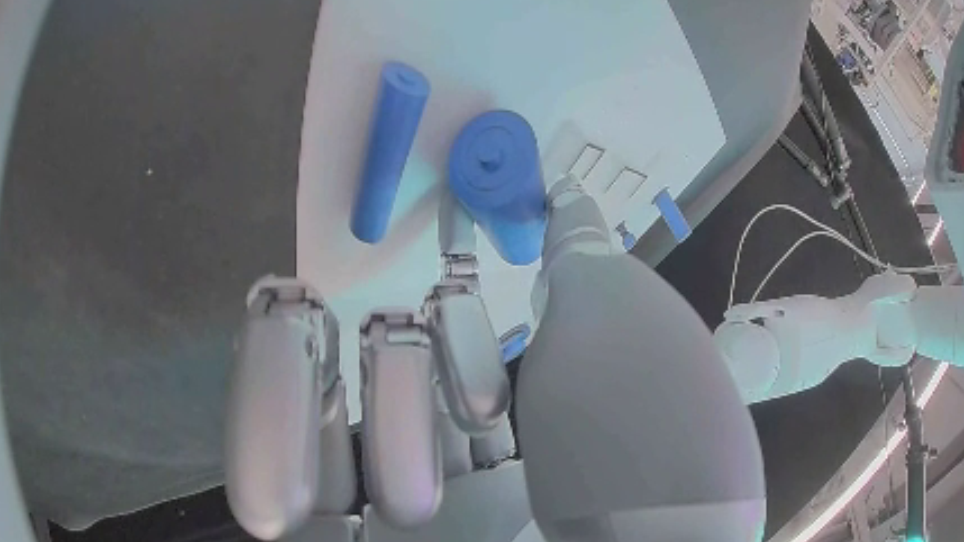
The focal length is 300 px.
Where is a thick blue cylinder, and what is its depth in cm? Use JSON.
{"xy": [401, 95], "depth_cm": 7.0}
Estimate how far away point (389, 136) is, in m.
0.076
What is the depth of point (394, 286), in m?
0.156
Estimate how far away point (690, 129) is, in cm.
21.5
